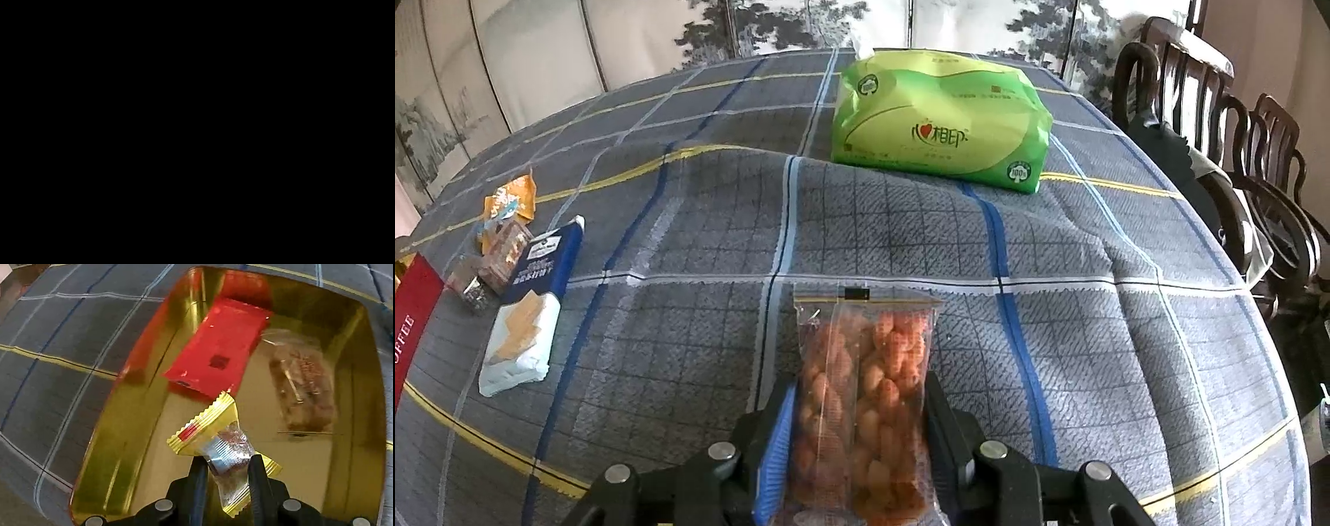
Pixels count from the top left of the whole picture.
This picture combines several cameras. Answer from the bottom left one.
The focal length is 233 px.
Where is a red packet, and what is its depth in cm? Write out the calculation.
Position in the image: (220, 352)
Edge pixels: (193, 334), (249, 359)
Apparent size = √((249 − 193)² + (359 − 334)²) = 61 px
True size ≈ 5.3 cm
Distance = focal length × true size ÷ apparent size = 233 × 5.3 ÷ 61 = 20.2 cm
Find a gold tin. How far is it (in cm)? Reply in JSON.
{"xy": [138, 387], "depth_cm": 16.7}
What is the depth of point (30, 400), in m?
0.18
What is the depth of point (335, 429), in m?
0.18
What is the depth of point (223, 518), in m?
0.15
